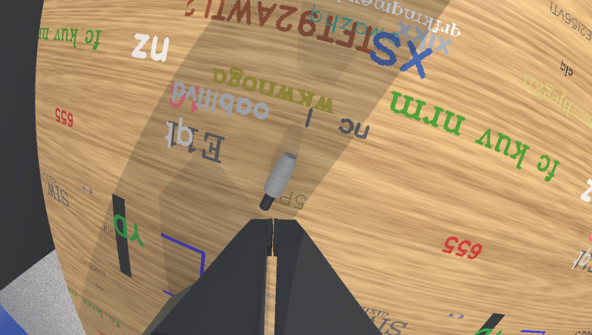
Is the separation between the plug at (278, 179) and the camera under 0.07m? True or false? False.
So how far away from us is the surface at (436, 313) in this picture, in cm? 15.7cm.
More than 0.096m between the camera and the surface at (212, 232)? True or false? True.
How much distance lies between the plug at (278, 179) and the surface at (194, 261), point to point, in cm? 9.3cm.
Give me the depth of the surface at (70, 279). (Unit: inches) 9.4in.
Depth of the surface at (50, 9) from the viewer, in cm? 13.9cm.
